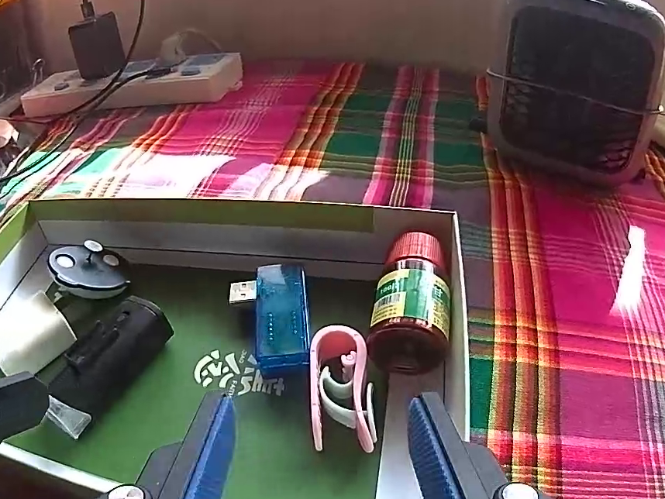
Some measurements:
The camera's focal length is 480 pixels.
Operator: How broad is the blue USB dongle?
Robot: 2.2 cm.
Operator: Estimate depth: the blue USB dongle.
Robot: 19.3 cm.
